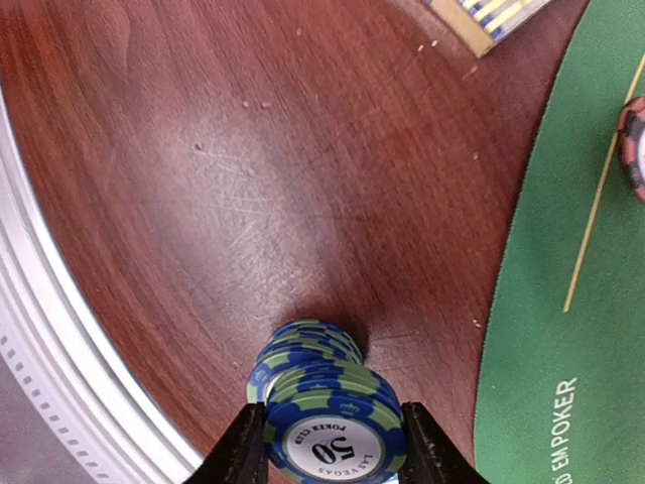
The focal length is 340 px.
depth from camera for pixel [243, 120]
Around 118 mm
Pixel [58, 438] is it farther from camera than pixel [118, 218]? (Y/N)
Y
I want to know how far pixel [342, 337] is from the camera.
Around 123 mm
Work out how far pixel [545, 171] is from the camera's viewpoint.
Around 108 mm
